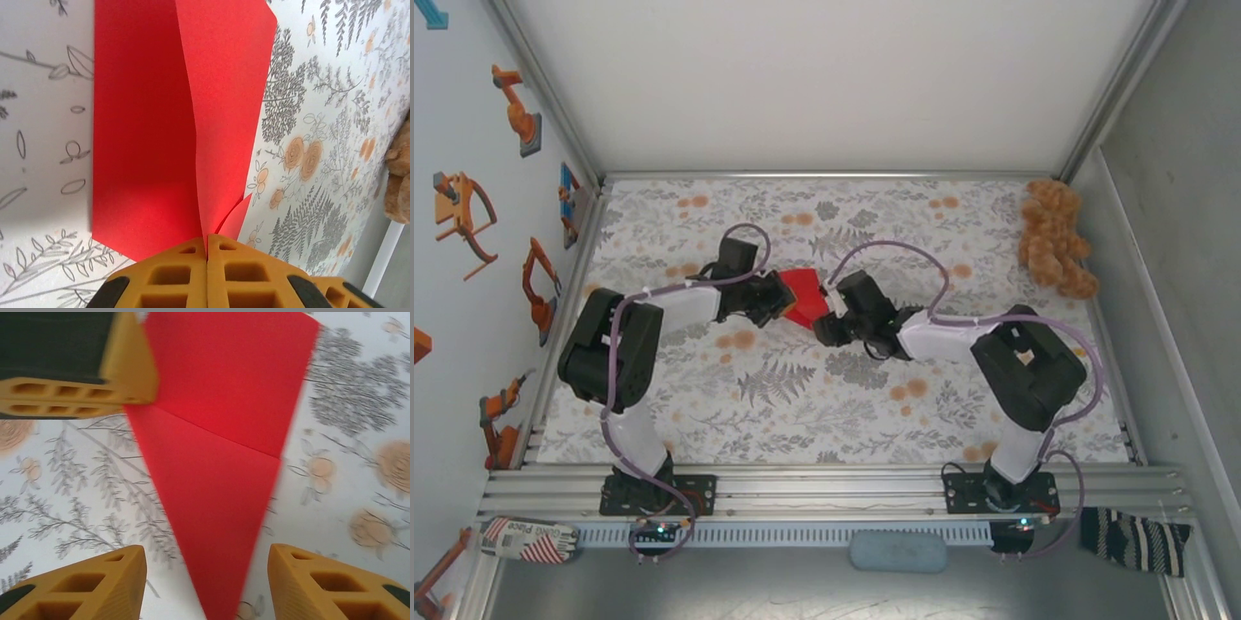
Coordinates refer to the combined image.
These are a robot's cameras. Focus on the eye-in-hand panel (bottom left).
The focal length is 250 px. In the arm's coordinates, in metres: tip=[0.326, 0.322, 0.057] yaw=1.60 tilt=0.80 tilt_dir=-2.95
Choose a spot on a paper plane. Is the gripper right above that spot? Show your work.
Paper plane: pixel (218, 498)
Going straight down, the gripper lands at: (219, 555)
Error right in the picture: about 0.000 m
Error up in the picture: about 0.030 m
Picture right, in the arm's axes = (cos(yaw), sin(yaw)) = (cos(1.60), sin(1.60)) = (-0.029, 1.000)
Picture up, in the arm's axes = (-sin(yaw), cos(yaw)) = (-1.000, -0.029)
Move = error right * picture right + error up * picture up = 0.000 * (-0.029, 1.000) + 0.030 * (-1.000, -0.029) = (-0.030, -0.001) m
Goal = tip + move = (0.326, 0.322) + (-0.030, -0.001) = (0.296, 0.321) m
Distance to move = sqrt((-0.030)^2 + (-0.001)^2) = 0.030 m
Lined up (within 0.02 m)? 0.030 >= 0.02, so no
